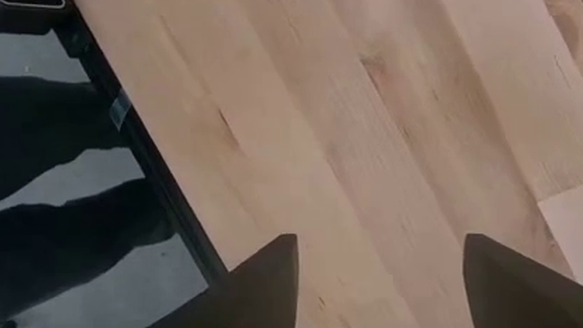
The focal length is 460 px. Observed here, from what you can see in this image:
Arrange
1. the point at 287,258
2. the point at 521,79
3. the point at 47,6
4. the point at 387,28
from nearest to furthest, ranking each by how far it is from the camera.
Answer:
the point at 287,258 → the point at 521,79 → the point at 387,28 → the point at 47,6

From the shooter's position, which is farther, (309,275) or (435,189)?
(309,275)

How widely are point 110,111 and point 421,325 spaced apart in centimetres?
24.6

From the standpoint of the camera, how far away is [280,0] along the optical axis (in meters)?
0.259

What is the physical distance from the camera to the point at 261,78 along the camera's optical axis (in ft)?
0.896

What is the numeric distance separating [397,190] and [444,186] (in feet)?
0.085

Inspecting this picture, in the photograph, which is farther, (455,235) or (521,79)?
(455,235)

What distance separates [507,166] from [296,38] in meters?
0.134

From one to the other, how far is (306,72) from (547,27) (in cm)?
12.6

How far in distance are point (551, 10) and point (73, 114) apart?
0.305 metres

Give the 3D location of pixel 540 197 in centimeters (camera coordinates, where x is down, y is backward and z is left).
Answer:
(1.7, -22.0, -12.7)

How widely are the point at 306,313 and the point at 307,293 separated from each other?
0.046 feet

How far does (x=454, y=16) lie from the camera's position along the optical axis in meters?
0.222

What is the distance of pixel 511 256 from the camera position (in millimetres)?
87

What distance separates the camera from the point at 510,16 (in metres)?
0.211

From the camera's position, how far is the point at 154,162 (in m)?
0.319

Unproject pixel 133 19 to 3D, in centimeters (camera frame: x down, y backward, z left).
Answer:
(-9.1, -30.2, 9.8)

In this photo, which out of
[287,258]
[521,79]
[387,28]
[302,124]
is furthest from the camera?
[302,124]

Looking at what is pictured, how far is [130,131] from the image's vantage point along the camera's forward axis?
1.058 feet

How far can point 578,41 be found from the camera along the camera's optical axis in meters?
0.200

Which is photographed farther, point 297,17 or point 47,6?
point 47,6

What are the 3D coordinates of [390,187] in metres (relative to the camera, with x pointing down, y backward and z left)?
(0.014, -0.253, -0.056)

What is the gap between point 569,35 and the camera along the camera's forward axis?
0.661 ft
